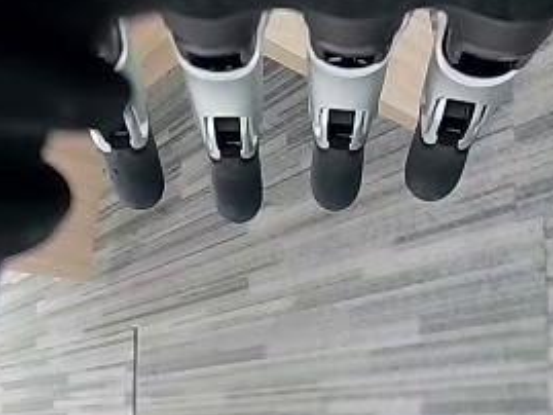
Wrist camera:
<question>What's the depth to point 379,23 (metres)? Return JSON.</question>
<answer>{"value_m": 0.113}</answer>
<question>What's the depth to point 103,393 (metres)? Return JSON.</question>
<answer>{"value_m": 1.366}</answer>
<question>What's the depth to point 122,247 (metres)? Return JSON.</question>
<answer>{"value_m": 1.409}</answer>
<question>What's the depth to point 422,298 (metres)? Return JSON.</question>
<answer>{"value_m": 0.806}</answer>
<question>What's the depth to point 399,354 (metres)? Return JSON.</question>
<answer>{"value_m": 0.811}</answer>
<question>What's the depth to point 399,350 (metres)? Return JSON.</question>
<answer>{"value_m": 0.813}</answer>
